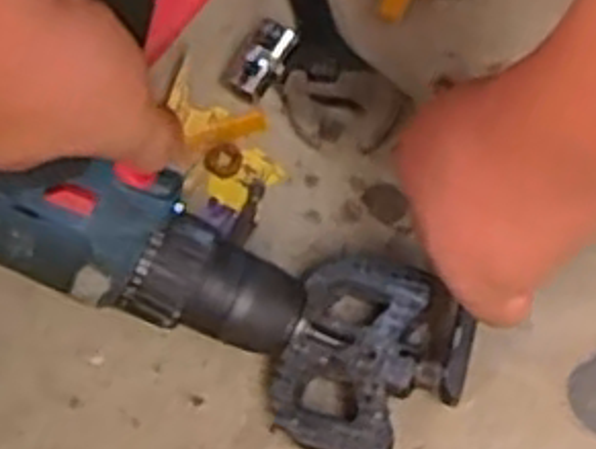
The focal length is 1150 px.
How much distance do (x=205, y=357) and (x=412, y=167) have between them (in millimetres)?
161

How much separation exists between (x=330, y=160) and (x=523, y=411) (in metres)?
0.15

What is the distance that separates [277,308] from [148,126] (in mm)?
109

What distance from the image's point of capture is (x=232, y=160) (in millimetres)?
556

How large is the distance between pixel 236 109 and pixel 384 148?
3.02 inches

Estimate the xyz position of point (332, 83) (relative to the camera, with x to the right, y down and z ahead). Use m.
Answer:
(0.017, -0.068, 0.556)

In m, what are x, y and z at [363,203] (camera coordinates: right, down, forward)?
(0.031, -0.010, 0.544)

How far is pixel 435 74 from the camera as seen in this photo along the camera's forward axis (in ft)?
1.88

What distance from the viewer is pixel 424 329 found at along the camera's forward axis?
514mm

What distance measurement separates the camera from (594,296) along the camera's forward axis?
0.51 metres

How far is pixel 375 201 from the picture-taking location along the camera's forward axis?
1.775 feet

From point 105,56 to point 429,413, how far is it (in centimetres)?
22.7

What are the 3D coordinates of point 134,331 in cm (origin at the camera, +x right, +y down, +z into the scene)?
(-7.2, 4.7, 52.9)

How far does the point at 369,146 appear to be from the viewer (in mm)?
551

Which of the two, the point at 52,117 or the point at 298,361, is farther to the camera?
the point at 298,361

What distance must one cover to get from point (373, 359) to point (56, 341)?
5.77 inches

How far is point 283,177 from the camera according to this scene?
1.828 feet

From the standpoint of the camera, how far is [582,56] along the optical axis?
0.31 m

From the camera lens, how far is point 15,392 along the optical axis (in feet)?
1.74
